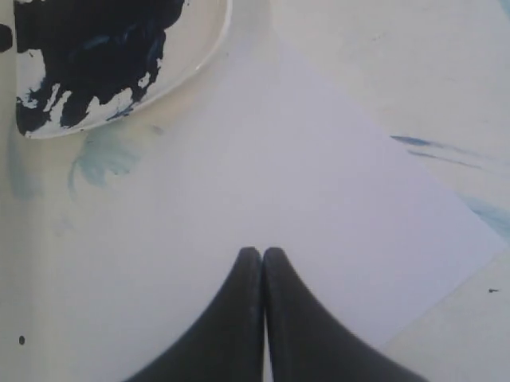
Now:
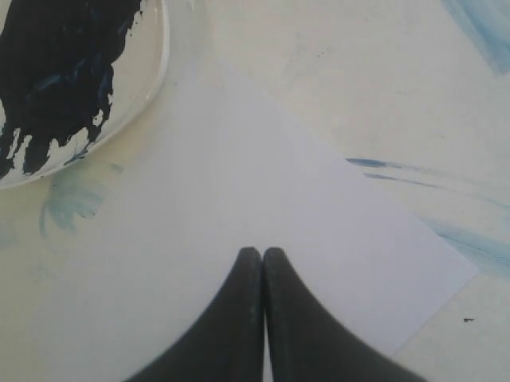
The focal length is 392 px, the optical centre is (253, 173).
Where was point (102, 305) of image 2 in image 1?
[126, 259]
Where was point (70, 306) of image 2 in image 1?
[92, 259]
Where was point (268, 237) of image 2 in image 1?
[305, 204]
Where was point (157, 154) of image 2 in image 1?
[200, 120]
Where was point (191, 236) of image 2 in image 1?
[227, 199]
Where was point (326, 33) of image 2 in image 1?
[383, 19]
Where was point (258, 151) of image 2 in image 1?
[304, 124]
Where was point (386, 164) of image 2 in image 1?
[429, 143]
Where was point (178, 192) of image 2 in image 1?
[217, 157]
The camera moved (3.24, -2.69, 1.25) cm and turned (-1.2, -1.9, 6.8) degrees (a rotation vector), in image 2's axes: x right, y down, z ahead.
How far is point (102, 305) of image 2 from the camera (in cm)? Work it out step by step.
In image 1: (126, 259)
Lens distortion: small
Without the rotation = (126, 259) rotated by (1.2, 1.9, -6.8) degrees = (151, 263)
Shift in x = 151 - 102 = 49 px
Pixels from centre = 151 - 253 = -102 px
Depth = (focal length * move right - pixels from centre * move ahead) / shift = (392 * 3.24 - (-102) * 1.25) / 49 = (1270.08 - (-127.5)) / 49 = 1397.58 / 49 = 28.5 cm
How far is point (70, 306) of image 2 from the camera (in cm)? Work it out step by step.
In image 1: (92, 259)
Lens distortion: small
Without the rotation = (92, 259) rotated by (1.2, 1.9, -6.8) degrees = (118, 267)
Shift in x = 118 - 70 = 48 px
Pixels from centre = 118 - 253 = -135 px
Depth = (focal length * move right - pixels from centre * move ahead) / shift = (392 * 3.24 - (-135) * 1.25) / 48 = (1270.08 - (-168.75)) / 48 = 1438.83 / 48 = 30.0 cm
